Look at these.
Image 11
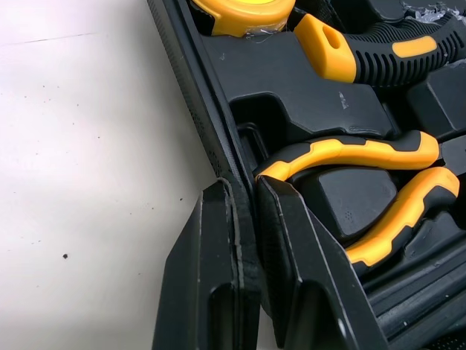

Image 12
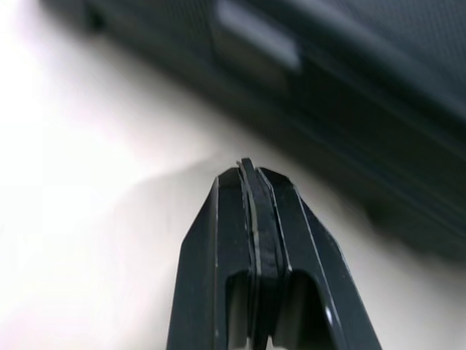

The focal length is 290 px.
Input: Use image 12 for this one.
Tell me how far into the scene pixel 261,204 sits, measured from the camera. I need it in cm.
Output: Roughly 6.5 centimetres
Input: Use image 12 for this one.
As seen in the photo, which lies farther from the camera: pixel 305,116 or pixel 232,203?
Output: Pixel 305,116
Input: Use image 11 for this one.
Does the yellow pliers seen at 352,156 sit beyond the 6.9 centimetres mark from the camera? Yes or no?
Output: Yes
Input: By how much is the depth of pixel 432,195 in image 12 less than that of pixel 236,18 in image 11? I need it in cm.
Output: 2.5 centimetres
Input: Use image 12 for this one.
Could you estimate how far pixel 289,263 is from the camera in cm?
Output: Roughly 5.5 centimetres
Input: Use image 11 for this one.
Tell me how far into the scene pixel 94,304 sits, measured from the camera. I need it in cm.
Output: Roughly 9.7 centimetres
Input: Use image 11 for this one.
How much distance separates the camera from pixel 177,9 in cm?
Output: Roughly 10.1 centimetres
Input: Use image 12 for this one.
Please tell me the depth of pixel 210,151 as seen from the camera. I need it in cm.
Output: Roughly 11.3 centimetres
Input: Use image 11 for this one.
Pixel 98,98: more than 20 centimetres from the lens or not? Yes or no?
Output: No
